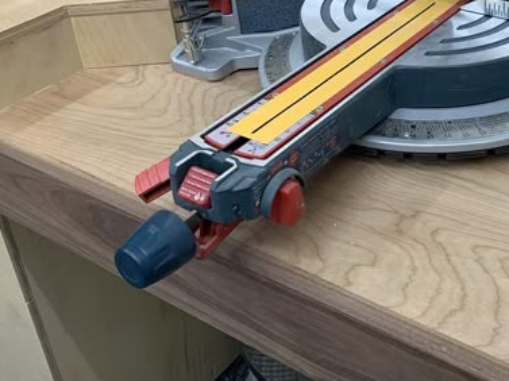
Tell me the width of the plastic handle grip in the real world. Answer: roughly 0.044 m
